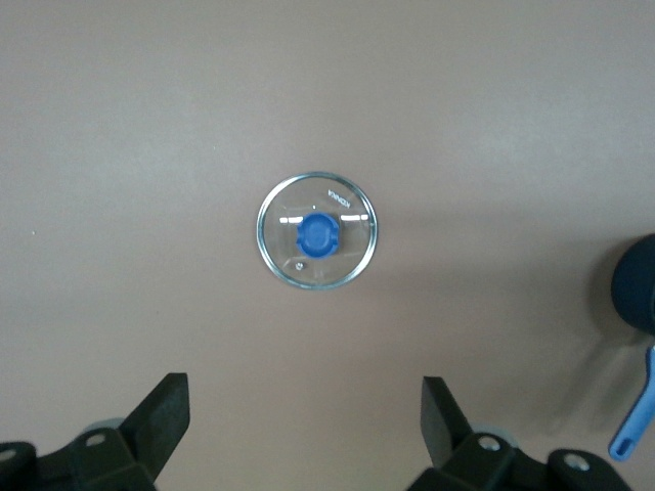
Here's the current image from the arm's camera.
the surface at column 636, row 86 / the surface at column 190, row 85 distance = 0.628 m
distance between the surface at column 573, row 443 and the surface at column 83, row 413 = 0.783 m
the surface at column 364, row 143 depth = 0.561 m
